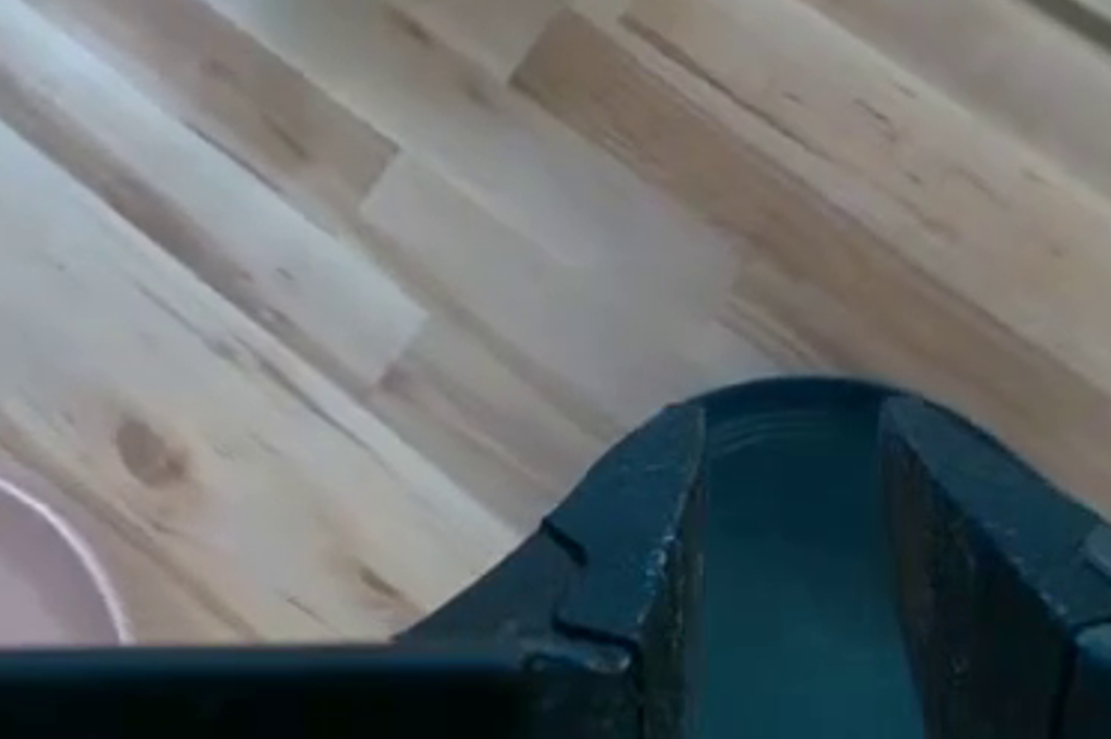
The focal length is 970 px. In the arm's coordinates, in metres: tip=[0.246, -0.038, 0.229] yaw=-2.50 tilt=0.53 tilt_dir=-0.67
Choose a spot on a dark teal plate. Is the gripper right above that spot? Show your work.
Dark teal plate: at (781, 457)
Going straight down, the gripper lands at: (831, 429)
Error right in the picture ~ -0.018 m
Error up in the picture ~ -0.009 m
Picture right, in the arm's axes = (cos(yaw), sin(yaw)) = (cos(-2.50), sin(-2.50)) = (-0.801, -0.598)
Picture up, in the arm's axes = (-sin(yaw), cos(yaw)) = (0.598, -0.801)
Move = error right * picture right + error up * picture up = -0.018 * (-0.801, -0.598) + (-0.009) * (0.598, -0.801) = (0.009, 0.018) m
New position = tip + move = (0.246, -0.038) + (0.009, 0.018) = (0.255, -0.020) m
Distance to move = sqrt(0.009**2 + 0.018**2) = 0.02012 m
Lined up (within 0.02 m)? 0.02012 >= 0.02, so no
